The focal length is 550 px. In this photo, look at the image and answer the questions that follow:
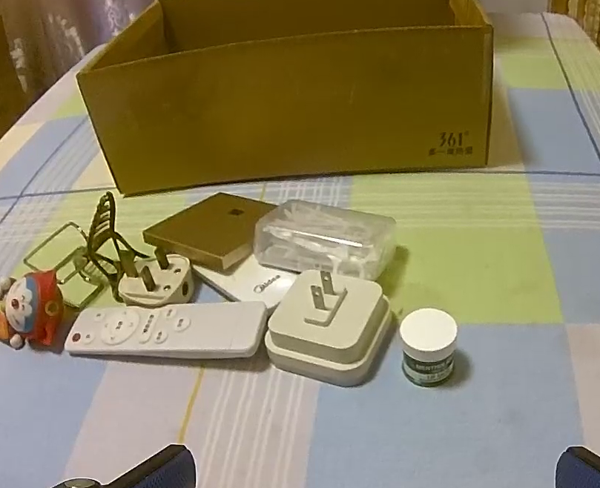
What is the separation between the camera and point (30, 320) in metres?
0.354

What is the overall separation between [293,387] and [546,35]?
0.636 meters

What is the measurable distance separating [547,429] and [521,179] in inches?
9.47

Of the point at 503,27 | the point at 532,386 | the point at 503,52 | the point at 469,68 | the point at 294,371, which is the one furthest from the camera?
the point at 503,27

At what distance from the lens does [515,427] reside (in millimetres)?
268

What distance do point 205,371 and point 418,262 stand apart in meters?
0.162

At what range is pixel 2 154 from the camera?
0.653 m

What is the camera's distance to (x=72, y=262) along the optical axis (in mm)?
446

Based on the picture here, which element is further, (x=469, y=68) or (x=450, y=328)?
(x=469, y=68)

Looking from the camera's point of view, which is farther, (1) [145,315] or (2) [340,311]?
(1) [145,315]

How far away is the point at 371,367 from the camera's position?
12.45 inches

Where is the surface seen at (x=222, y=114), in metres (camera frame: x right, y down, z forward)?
(-0.065, -0.106, 0.445)

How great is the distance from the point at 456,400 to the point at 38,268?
362 mm

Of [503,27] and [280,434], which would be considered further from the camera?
[503,27]

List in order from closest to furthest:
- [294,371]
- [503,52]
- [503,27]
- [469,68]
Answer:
1. [294,371]
2. [469,68]
3. [503,52]
4. [503,27]

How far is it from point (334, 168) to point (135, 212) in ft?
0.595

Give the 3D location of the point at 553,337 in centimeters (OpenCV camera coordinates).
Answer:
(15.3, 5.5, 30.9)

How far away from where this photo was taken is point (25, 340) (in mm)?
382

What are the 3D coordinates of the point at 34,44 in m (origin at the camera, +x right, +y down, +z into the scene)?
(-0.979, -0.747, 1.774)

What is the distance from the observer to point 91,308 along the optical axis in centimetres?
38.0

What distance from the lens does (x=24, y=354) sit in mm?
372

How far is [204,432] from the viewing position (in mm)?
299

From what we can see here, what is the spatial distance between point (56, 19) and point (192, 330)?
1.805m
